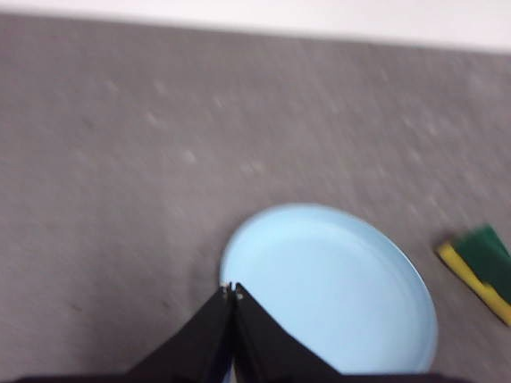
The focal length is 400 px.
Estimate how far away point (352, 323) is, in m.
0.38
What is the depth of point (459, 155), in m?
0.60
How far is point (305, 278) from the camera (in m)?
0.40
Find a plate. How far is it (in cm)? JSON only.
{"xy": [339, 286], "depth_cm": 40.4}
